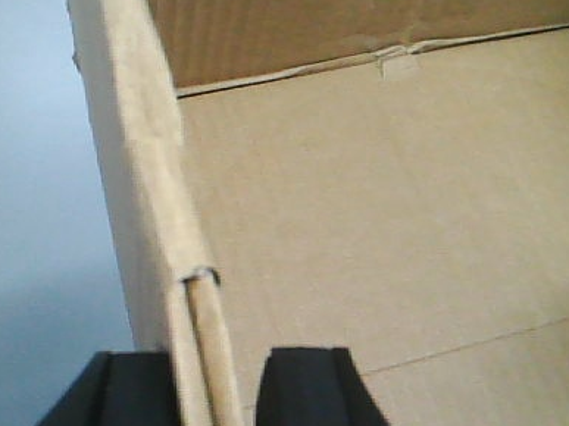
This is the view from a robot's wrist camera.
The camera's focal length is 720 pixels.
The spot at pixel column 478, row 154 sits 35.3 cm from the camera.
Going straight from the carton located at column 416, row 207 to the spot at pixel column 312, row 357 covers 24.0 cm.
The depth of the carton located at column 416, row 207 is 33.3 cm.
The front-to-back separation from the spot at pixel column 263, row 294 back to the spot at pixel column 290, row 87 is 4.9 cm.
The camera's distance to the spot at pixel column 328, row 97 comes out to 35.0 cm.
